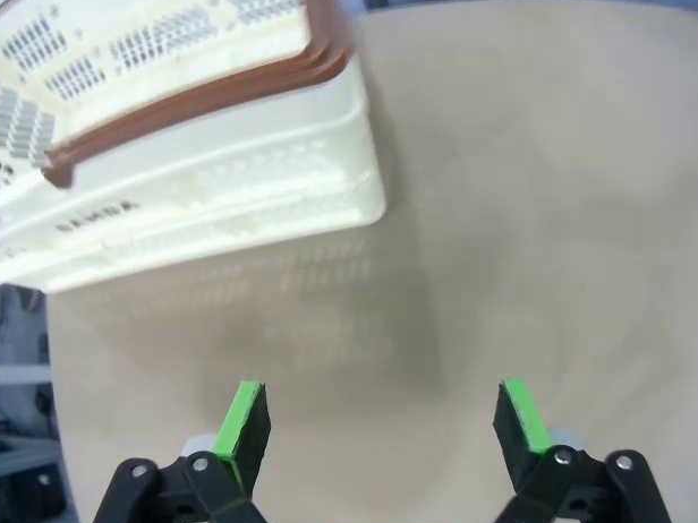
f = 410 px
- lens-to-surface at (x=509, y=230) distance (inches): 13
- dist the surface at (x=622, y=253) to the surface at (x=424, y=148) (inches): 8
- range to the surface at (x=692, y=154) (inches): 12
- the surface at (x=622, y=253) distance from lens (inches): 12
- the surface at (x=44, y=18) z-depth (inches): 11
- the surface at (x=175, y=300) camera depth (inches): 14
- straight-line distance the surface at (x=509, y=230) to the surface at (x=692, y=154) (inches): 9
